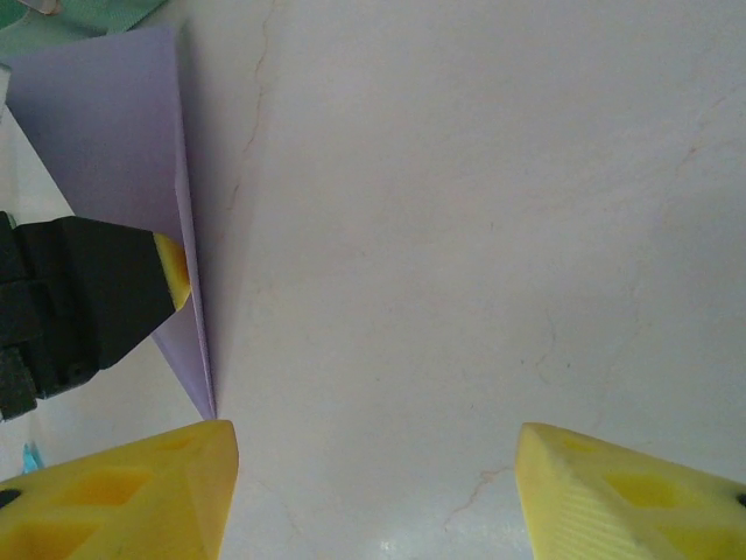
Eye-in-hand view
From the wrist cam's point of view, where is the plane located at (118,130) relative to the gripper's aim, horizontally and vertically, in inches? Round it. 6 in left, then 1 in up
Tell me how much farther the gripper must advance to line up with the plane located at (118,130). Report lengths in inches. Round it. Around 8 in
